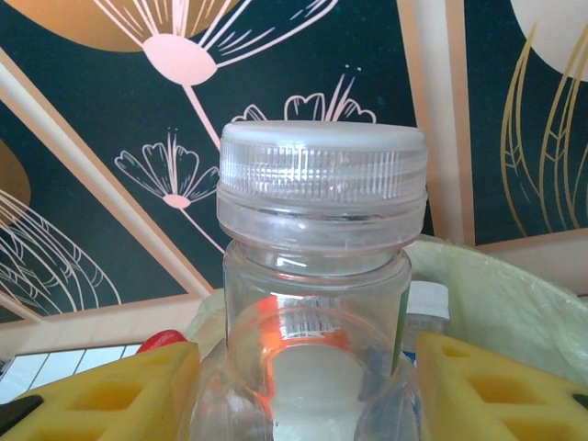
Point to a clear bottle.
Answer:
[317,276]

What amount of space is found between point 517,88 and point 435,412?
0.978 ft

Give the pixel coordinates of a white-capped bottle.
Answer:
(427, 299)

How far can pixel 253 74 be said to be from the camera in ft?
0.974

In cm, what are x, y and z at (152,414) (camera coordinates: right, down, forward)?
(-2.6, 3.5, 6.7)

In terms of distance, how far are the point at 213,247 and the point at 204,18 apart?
0.264m

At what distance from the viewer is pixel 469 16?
0.255m

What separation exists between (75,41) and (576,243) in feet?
1.749

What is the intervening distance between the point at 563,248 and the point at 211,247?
16.31 inches

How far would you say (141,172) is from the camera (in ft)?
1.245

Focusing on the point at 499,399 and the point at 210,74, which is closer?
the point at 499,399

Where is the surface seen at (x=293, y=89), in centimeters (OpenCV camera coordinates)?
(0.0, -11.3, 30.3)

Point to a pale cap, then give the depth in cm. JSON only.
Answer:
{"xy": [322, 161], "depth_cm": 7.0}

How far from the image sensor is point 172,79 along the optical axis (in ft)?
1.000

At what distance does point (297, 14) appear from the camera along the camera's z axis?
0.262m

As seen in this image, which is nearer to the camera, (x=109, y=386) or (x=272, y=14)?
(x=109, y=386)

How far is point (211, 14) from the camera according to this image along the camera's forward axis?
10.49 inches

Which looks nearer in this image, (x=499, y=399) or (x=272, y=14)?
(x=499, y=399)

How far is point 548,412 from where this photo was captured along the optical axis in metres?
0.057

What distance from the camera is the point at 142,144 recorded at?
0.355 m
